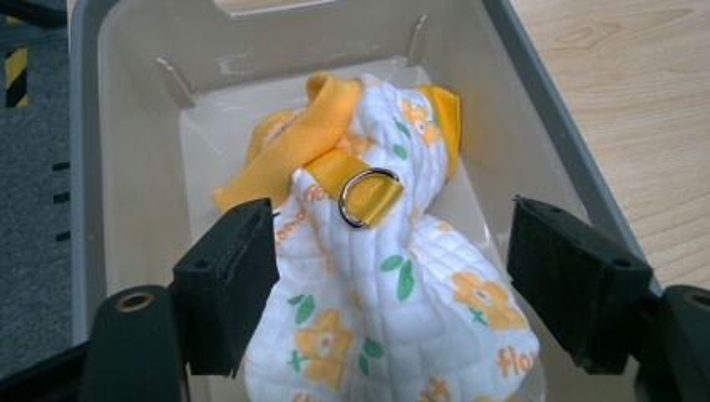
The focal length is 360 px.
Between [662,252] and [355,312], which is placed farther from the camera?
[662,252]

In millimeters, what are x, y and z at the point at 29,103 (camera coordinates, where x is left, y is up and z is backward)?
(827, 248, -918)

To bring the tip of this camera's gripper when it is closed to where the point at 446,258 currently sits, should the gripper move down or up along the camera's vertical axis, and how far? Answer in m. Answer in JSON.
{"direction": "down", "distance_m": 0.019}

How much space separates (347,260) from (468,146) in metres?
0.134

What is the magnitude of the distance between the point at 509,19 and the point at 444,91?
59 mm

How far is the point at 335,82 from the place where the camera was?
17.0 centimetres

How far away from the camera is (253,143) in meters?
0.188

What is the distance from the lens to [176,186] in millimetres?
208

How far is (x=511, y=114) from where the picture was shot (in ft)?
0.593

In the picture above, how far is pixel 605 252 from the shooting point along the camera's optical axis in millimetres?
70

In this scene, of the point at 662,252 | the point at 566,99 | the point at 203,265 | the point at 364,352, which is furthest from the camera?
the point at 566,99

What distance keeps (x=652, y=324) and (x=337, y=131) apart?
131 mm

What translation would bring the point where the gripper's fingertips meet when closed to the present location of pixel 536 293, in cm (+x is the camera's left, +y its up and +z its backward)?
(-3.4, -1.6, 2.4)

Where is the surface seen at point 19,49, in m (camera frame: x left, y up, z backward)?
(0.894, 0.403, -0.965)

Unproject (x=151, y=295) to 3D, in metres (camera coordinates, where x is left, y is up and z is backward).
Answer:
(0.036, -0.017, -0.065)

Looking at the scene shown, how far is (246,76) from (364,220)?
0.162 meters

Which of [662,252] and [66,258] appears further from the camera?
[66,258]

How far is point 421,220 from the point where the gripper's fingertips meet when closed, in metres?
0.071

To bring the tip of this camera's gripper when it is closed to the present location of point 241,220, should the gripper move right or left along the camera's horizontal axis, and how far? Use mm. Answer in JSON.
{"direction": "left", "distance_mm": 37}

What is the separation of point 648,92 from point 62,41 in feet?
4.234

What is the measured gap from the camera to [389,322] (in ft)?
0.383

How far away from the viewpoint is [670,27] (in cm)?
29.3

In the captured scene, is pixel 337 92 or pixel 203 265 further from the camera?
pixel 337 92

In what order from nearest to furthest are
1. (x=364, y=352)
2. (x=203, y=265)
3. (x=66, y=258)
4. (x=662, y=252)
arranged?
1. (x=203, y=265)
2. (x=364, y=352)
3. (x=662, y=252)
4. (x=66, y=258)

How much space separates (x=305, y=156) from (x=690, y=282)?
24.4 cm

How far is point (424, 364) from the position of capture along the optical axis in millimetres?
114

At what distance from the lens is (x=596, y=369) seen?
73 millimetres
